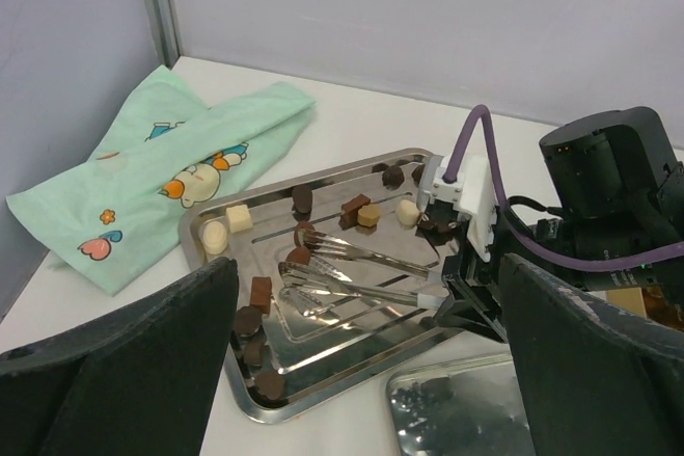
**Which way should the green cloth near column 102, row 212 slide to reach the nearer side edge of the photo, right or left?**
Left.

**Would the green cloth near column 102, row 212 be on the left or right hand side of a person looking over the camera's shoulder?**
Left.

